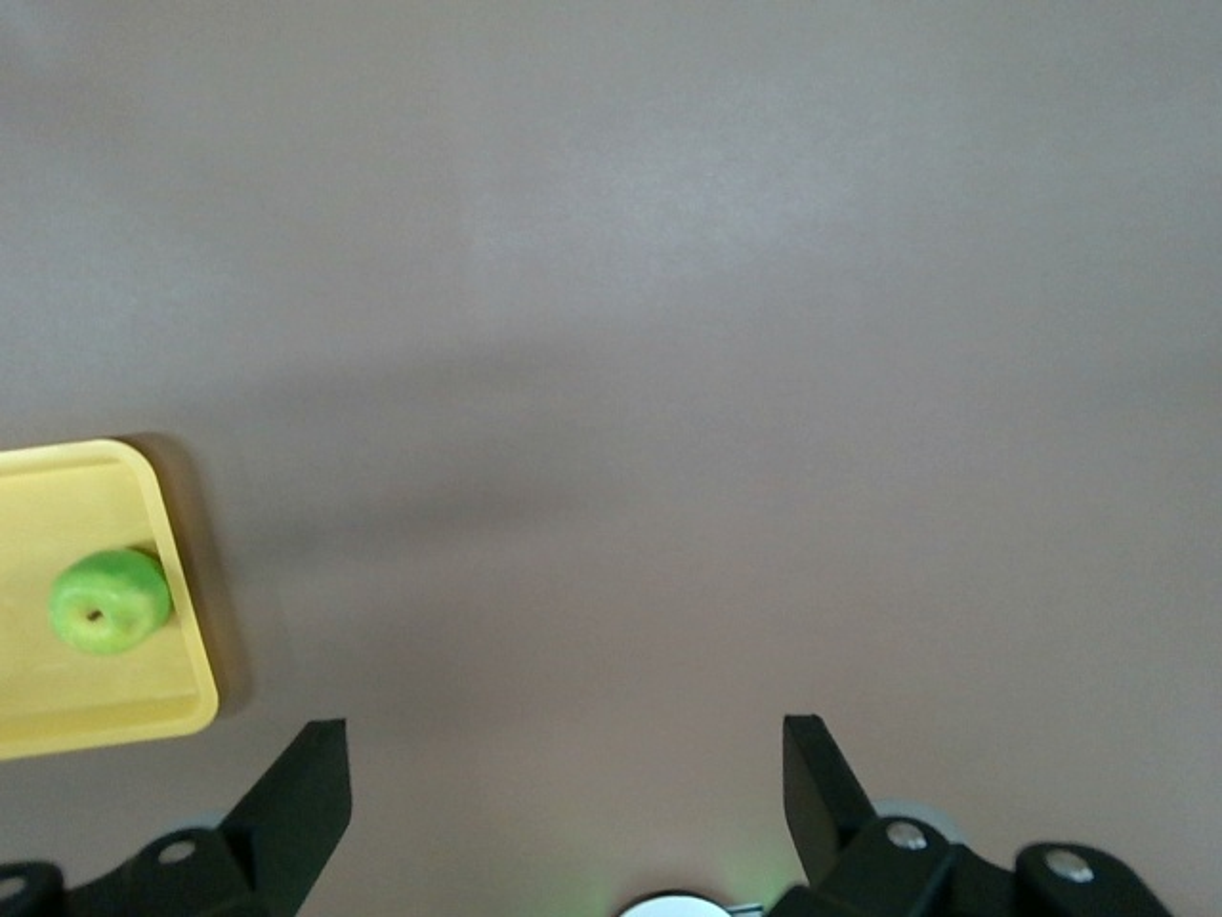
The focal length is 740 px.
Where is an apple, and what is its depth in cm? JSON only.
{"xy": [109, 600], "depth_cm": 55.3}
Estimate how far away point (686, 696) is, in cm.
67.8
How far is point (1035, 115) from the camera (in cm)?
56.7
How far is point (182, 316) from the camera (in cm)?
57.2
